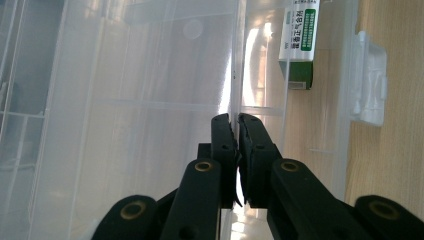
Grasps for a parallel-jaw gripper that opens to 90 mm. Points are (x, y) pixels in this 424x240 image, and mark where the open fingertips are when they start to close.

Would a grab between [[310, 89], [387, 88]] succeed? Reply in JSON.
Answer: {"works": true}

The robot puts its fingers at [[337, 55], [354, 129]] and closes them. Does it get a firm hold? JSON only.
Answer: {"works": false, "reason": "finger_hits_object"}

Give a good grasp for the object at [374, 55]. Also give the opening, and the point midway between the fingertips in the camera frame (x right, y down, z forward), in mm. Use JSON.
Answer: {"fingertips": [[318, 97], [413, 84]], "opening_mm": 67, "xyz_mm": [126, -23, 179]}

